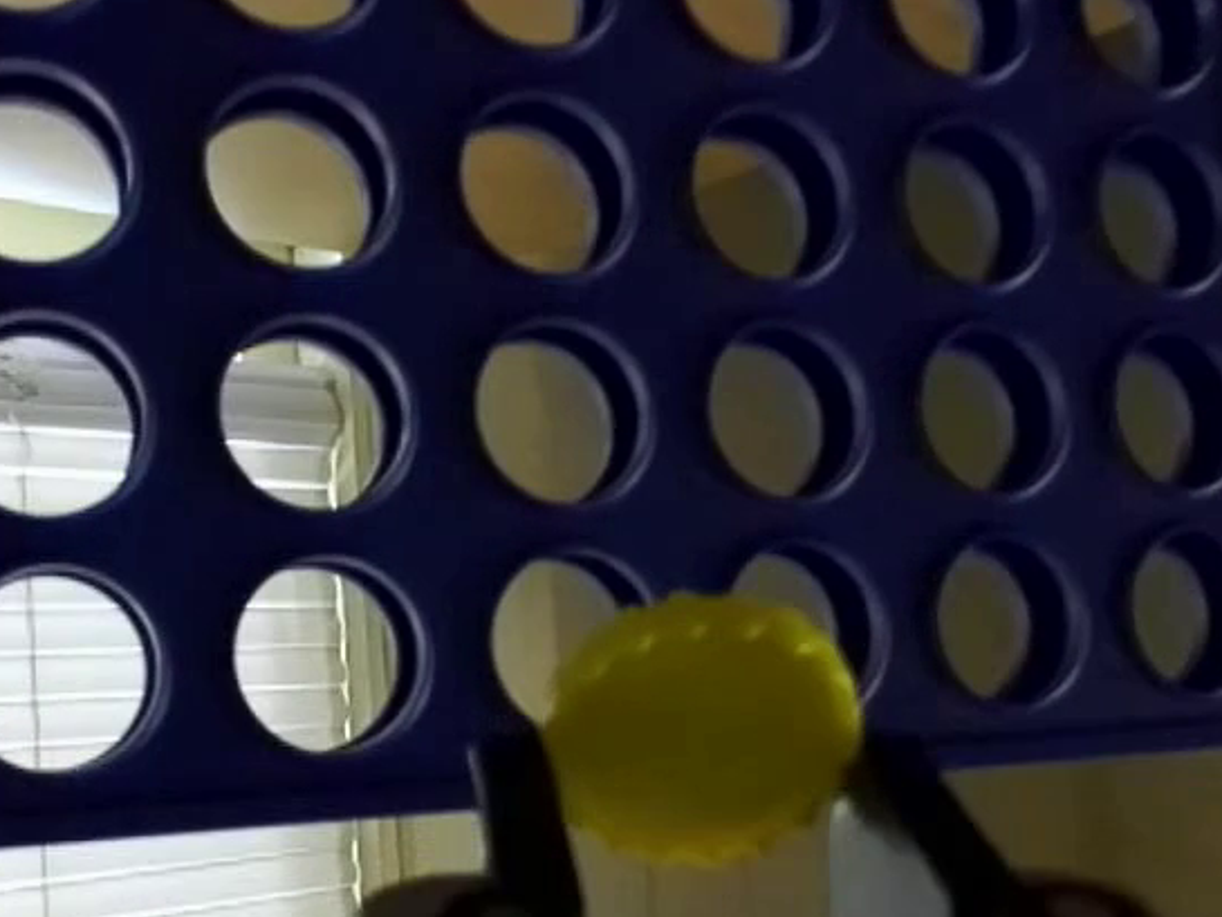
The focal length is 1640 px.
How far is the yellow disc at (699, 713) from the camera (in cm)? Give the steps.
Physical span ~ 2.9 cm
Edges: (668, 598), (740, 862)
Apparent span = sqrt((740 - 668)**2 + (862 - 598)**2) = 274 px
Distance from the camera = focal length * physical span / apparent span = 1640 * 2.9 / 274 = 17.4 cm
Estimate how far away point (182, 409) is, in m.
0.212
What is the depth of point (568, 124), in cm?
23.2
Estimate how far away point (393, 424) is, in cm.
22.6
